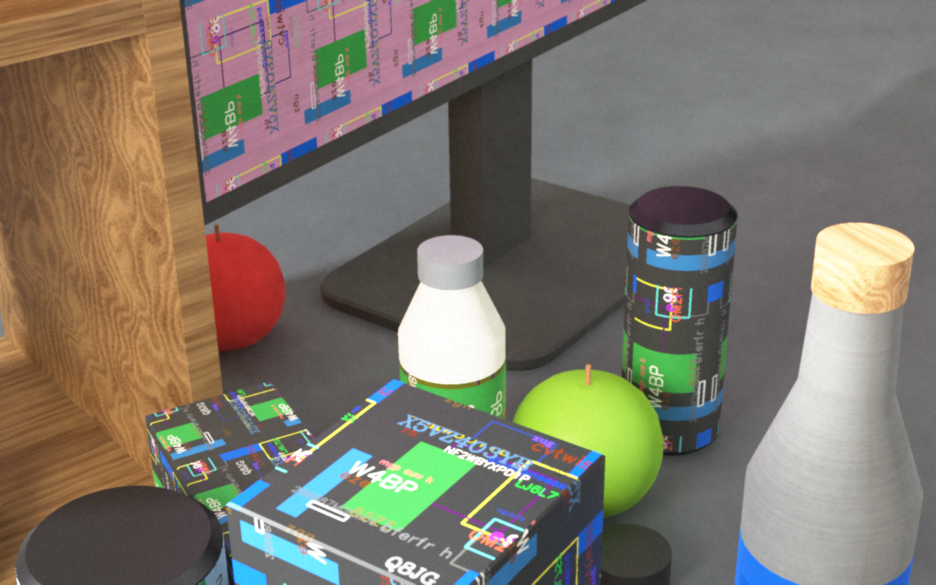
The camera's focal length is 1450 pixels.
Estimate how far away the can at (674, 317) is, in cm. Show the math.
Actual size ≈ 14.0 cm
Edges: (664, 455), (685, 186)
Size in the image = √((685 − 664)² + (455 − 186)²) = 270 px
Depth = focal length × actual size / size in the image = 1450 × 14.0 / 270 = 75.2 cm
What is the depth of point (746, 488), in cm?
50.5
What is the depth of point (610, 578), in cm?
64.9
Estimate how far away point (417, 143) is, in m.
1.13
